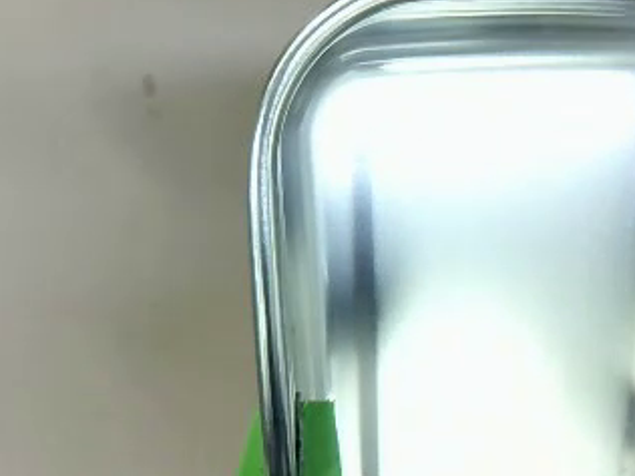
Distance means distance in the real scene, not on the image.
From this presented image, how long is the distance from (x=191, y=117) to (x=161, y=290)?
3.28 inches

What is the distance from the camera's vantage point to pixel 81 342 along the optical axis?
33.8 centimetres

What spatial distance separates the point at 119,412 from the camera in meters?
0.343

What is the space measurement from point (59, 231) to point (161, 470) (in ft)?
0.427

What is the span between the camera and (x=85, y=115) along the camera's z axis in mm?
328

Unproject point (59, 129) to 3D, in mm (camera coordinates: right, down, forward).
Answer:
(-122, -52, 327)

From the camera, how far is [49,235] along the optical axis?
33.2 cm

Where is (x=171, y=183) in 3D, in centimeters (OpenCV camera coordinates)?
(-6.8, -2.6, 33.5)

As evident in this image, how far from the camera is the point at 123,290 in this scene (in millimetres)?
338

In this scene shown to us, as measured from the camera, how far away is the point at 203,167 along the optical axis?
33.6cm

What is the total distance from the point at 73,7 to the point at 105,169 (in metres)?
0.081

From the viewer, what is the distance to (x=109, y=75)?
0.327 metres

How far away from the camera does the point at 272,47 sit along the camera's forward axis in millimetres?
334

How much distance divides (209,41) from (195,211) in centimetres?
8.1

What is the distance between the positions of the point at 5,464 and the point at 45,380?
54mm

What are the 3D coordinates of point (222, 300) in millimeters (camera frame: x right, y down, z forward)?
(-45, 30, 343)

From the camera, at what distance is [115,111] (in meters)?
0.329

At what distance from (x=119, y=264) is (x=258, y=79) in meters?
0.110
